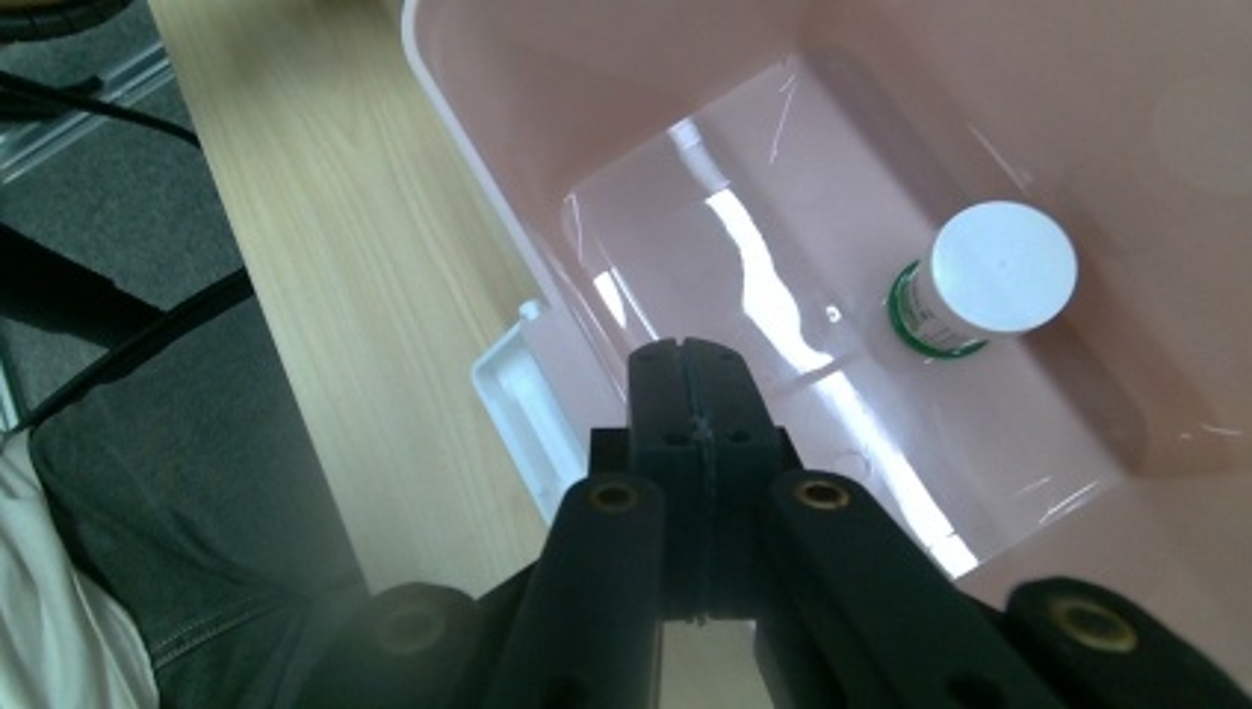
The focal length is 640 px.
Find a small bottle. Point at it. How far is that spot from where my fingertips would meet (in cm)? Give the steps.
Where the fingertips would meet: at (675, 391), depth ≈ 11.2 cm
Small bottle: at (987, 288), depth ≈ 18.6 cm
Forward = object depth - fingertip depth = 18.6 - 11.2 = 7.4 cm
Right of the fingertips ≈ 9.7 cm
Down from the fingertips ≈ -2.6 cm
Distance = √(forward² + right² + down²) = √(7.4² + 9.7² + (-2.6)²) = 12.5 cm
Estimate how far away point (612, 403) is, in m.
0.116
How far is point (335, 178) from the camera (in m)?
0.295
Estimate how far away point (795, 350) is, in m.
0.247
